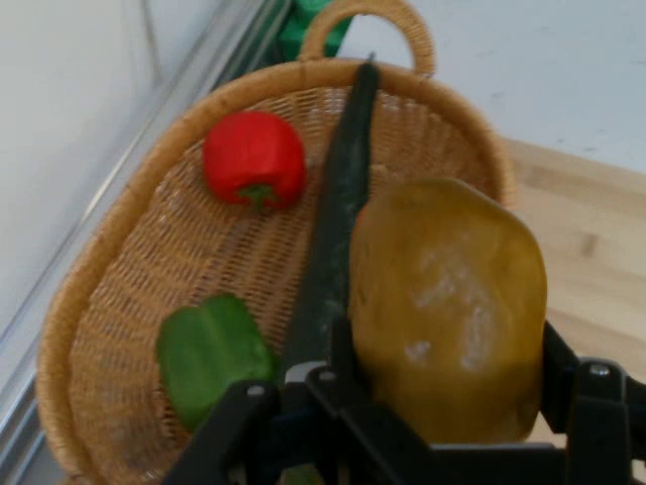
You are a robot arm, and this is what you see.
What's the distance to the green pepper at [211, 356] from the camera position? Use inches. It's roughly 14 inches from the lens.
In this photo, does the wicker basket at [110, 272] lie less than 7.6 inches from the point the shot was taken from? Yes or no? No.
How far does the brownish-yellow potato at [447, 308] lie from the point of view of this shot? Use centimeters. About 15 centimeters from the camera.
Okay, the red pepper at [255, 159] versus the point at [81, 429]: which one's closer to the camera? Should be the point at [81, 429].
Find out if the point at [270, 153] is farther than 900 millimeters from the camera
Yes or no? No.
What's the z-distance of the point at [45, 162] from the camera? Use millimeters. Close to 525 millimeters.
